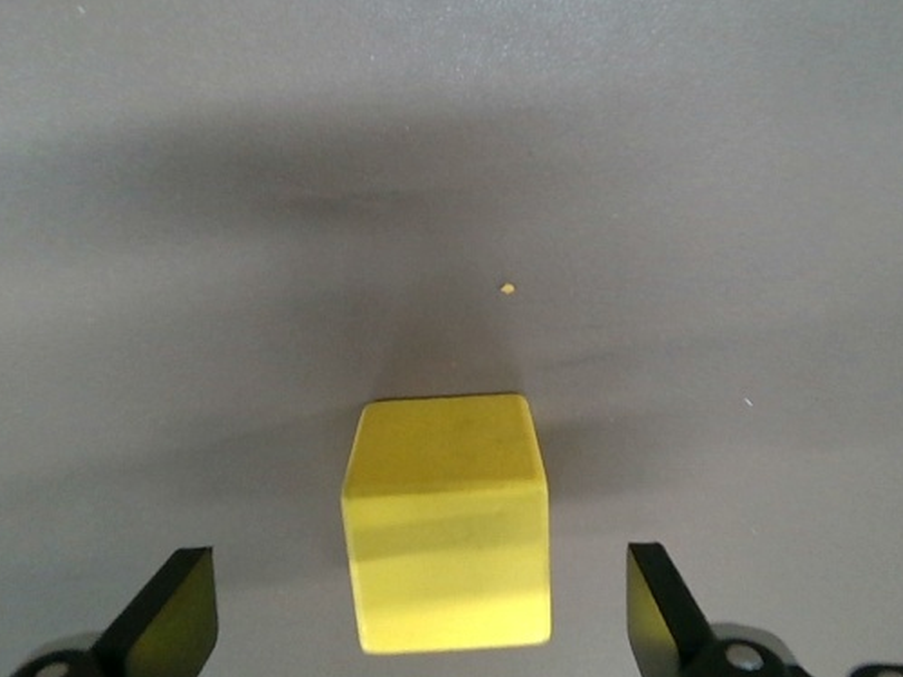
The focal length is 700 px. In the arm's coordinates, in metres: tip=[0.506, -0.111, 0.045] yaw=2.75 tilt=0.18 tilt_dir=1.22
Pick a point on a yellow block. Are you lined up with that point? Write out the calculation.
Yellow block: pixel (447, 524)
Spot straight below the gripper: (422, 539)
Gap right in the picture ≈ 0.006 m
Gap up in the picture ≈ 0.004 m
Picture right, in the arm's axes = (cos(yaw), sin(yaw)) = (cos(2.75), sin(2.75)) = (-0.924, 0.382)
Picture up, in the arm's axes = (-sin(yaw), cos(yaw)) = (-0.382, -0.924)
Move = gap right * picture right + gap up * picture up = 0.006 * (-0.924, 0.382) + 0.004 * (-0.382, -0.924) = (-0.007, -0.001) m
Target = tip + move = (0.506, -0.111) + (-0.007, -0.001) = (0.499, -0.112) m
Distance to move = sqrt((-0.007)^2 + (-0.001)^2) = 0.007 m
Lined up (within 0.02 m)? 0.007 < 0.02, so yes
